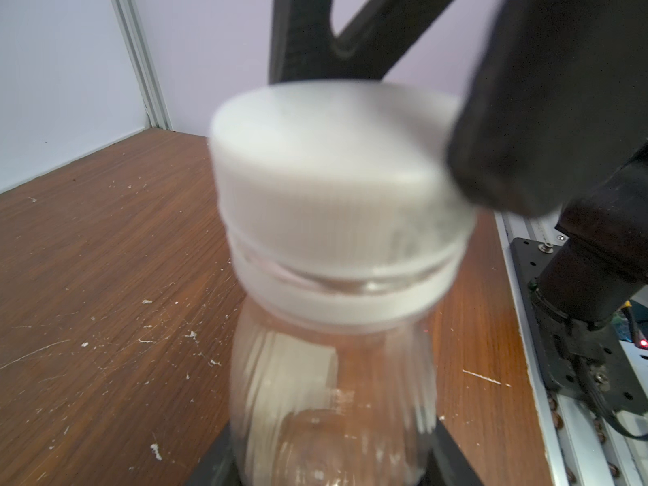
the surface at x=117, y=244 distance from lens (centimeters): 32.5
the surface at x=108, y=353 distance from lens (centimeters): 22.1
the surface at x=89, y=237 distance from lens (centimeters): 33.0
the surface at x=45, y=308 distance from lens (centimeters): 24.9
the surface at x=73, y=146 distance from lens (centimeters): 50.0
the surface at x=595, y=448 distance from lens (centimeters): 19.9
